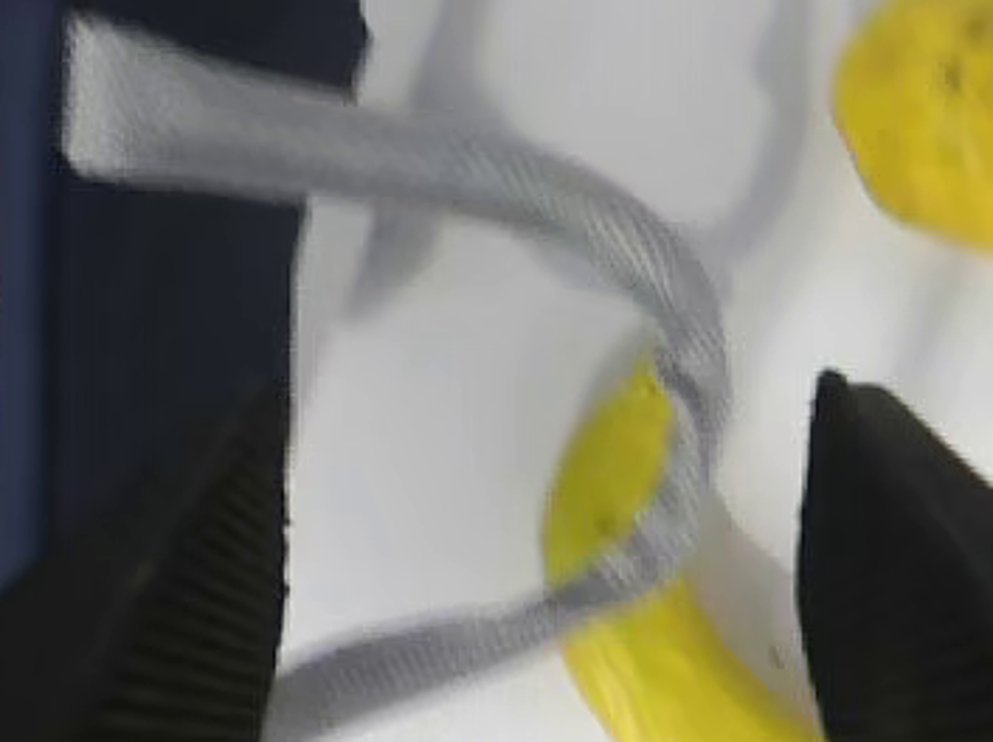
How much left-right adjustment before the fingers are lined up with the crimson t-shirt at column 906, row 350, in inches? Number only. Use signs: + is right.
no crimson t-shirt visible
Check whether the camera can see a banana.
yes
